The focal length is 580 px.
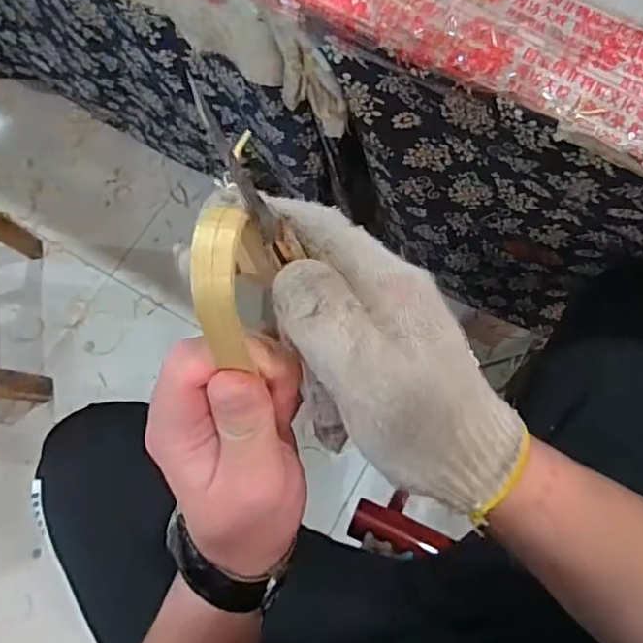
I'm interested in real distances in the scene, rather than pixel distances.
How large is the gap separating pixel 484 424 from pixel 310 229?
0.351 ft

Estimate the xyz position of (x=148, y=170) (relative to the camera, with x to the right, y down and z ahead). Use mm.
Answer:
(-353, -325, 1247)

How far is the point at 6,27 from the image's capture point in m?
0.95

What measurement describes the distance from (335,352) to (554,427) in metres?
0.41

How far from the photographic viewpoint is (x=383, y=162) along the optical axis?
58.8 centimetres

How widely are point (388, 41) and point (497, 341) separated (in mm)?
746

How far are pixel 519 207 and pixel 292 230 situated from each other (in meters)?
0.44

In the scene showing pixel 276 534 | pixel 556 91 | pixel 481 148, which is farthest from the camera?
pixel 481 148

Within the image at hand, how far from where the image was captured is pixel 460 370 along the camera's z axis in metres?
0.23

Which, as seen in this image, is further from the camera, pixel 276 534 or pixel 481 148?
pixel 481 148

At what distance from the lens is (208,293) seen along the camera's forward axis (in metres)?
0.20

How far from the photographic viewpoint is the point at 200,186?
1.22 m

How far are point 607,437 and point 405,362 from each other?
1.221 ft

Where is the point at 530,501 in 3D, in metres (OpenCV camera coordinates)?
(0.094, 0.078, 0.263)

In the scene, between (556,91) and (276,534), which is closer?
(276,534)

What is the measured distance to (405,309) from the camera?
23.0cm

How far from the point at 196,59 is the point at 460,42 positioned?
0.38 m

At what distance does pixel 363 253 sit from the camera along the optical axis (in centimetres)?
22.9

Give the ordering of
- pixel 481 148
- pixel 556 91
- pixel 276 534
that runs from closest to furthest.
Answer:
pixel 276 534, pixel 556 91, pixel 481 148

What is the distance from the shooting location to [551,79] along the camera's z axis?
0.37m

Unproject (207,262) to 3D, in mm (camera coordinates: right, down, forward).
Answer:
(-35, -20, 193)

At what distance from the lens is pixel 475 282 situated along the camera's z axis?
0.84 m
